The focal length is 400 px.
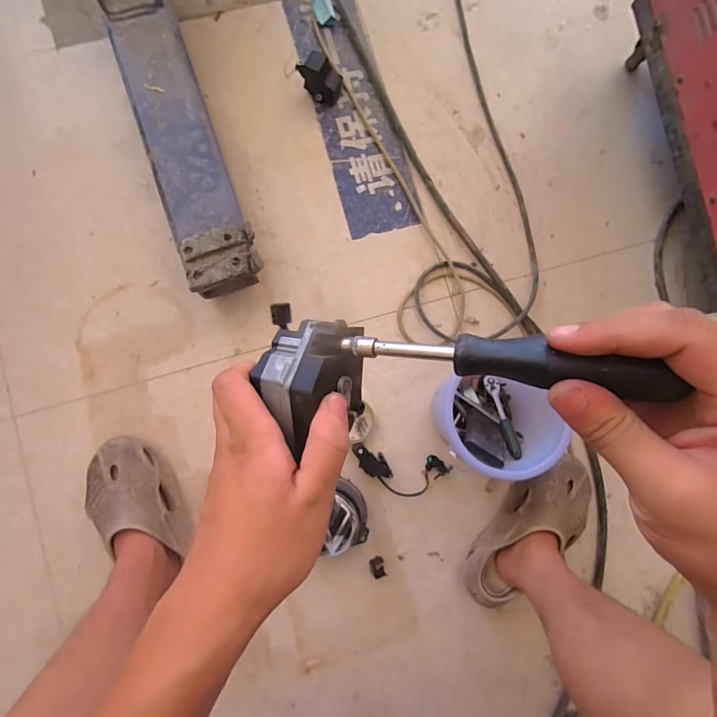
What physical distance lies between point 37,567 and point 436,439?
70.7 cm

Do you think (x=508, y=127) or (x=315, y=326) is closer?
(x=315, y=326)

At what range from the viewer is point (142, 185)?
2.377 feet

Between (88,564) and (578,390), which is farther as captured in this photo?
(88,564)

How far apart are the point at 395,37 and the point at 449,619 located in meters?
1.126

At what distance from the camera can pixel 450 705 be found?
2.281 ft

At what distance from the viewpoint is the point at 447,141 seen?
0.794m

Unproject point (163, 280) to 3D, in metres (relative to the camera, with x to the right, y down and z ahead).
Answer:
(-0.356, -0.142, 0.725)

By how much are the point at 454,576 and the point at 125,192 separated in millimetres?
910

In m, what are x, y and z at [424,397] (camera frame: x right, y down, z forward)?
(0.122, 0.071, 0.731)

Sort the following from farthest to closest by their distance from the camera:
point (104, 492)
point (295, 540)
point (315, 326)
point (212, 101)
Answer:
point (212, 101) → point (104, 492) → point (315, 326) → point (295, 540)

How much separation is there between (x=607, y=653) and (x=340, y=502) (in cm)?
37.9

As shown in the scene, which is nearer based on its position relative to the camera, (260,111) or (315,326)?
(315,326)

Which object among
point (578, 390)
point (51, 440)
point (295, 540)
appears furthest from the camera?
point (51, 440)

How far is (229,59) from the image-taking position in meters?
0.769

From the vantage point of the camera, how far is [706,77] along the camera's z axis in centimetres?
64.8

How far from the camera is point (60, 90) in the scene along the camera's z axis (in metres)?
0.738

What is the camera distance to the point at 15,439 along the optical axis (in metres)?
0.680

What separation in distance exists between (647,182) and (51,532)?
1.306m

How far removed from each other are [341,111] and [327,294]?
1.209 feet

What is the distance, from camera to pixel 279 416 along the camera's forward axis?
223 millimetres

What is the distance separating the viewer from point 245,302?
72.6cm

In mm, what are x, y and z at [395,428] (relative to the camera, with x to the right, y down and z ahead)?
(67, 128, 724)
